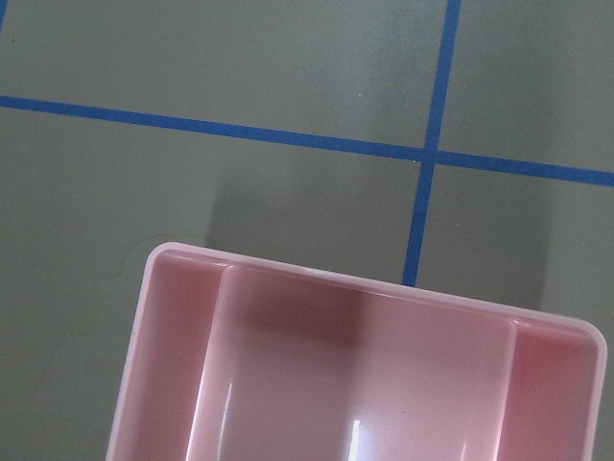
Seen from the camera, the spot at pixel (142, 43) lies at a depth of 38 centimetres.
Seen from the camera, the spot at pixel (384, 249) lies at a depth of 34 centimetres.
Seen from the camera, the spot at pixel (153, 182) lies at a depth of 37 centimetres.
Seen from the camera, the spot at pixel (360, 347) lies at a depth of 33 centimetres.
